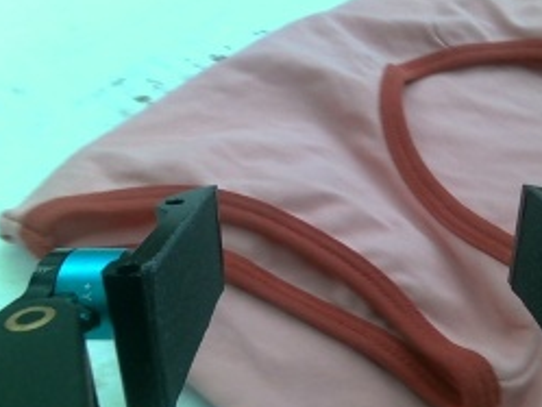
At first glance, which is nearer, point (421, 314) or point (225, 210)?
point (421, 314)

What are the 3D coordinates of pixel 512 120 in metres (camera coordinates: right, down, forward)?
(0.108, -0.037, 0.200)

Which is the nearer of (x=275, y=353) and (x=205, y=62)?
(x=275, y=353)

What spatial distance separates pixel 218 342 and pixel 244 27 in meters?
0.184

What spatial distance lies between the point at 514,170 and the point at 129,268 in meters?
0.161

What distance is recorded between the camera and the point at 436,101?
0.212 meters

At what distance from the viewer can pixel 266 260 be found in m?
0.157

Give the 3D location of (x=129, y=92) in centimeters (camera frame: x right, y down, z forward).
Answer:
(-6.5, -5.2, 23.0)

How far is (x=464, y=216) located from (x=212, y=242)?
0.100 metres

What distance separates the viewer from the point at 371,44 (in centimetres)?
22.4

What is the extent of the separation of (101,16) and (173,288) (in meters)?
0.242

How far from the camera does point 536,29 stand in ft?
0.726

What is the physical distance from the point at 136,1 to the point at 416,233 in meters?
0.223

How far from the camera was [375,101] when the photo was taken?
191 mm

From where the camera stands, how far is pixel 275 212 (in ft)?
0.505

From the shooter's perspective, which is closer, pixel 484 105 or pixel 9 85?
pixel 484 105

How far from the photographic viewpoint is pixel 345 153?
0.584 feet

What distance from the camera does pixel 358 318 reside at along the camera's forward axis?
14.1 centimetres

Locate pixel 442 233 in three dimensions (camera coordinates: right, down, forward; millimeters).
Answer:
(60, 11, 160)

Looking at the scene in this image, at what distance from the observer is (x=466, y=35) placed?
0.225 metres

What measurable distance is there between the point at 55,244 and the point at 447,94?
0.567 ft

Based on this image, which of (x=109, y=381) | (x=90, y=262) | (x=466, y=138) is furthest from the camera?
(x=466, y=138)

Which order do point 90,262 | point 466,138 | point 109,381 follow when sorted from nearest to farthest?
point 90,262 < point 109,381 < point 466,138
